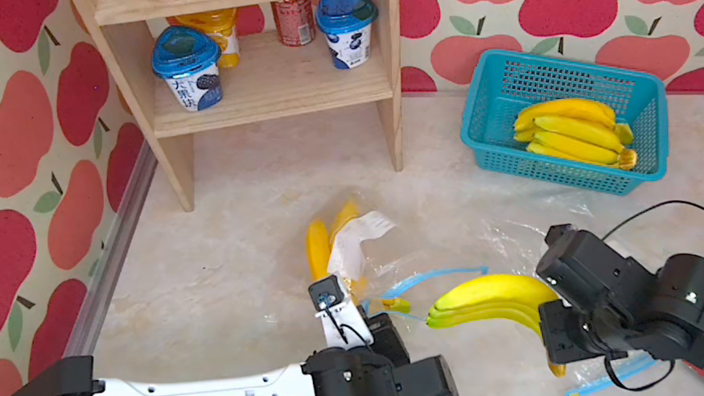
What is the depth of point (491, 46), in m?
1.179
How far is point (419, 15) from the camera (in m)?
1.132
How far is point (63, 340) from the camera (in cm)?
95.2
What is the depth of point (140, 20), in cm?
73.8
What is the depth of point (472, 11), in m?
1.128
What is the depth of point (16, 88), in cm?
79.9
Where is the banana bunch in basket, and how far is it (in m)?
(588, 131), 1.043 m
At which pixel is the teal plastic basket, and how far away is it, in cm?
(566, 123), 104.5 cm
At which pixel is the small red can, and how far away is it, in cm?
(294, 20), 96.2 cm
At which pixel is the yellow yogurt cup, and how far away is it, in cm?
(220, 24), 90.6 cm
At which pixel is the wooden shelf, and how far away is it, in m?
(272, 84), 0.974 m
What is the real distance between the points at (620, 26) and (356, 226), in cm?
66.7
